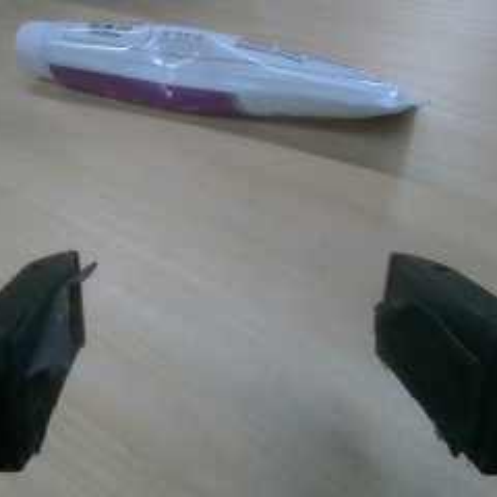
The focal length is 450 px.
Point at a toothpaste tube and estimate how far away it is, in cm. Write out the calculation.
Location: (189, 69)
Edge pixels: (213, 112), (222, 34)
Size in pixels = √((222 - 213)² + (112 - 34)²) = 79 px
Physical size ≈ 3.3 cm
Distance = focal length × physical size / size in pixels = 450 × 3.3 / 79 = 18.8 cm
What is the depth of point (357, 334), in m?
0.15
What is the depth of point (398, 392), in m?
0.13
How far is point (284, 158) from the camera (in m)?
0.19
